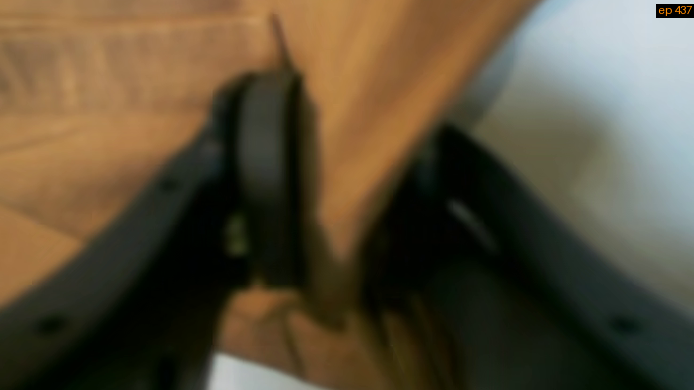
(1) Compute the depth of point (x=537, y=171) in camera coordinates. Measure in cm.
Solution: 12.0
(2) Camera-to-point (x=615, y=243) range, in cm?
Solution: 12.0
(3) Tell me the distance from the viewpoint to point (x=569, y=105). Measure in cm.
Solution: 11.3
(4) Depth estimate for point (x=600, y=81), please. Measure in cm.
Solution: 10.9
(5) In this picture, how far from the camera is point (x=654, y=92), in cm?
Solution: 10.6
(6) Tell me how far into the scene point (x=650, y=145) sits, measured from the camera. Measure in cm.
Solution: 11.0
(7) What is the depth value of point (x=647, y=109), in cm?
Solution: 10.8
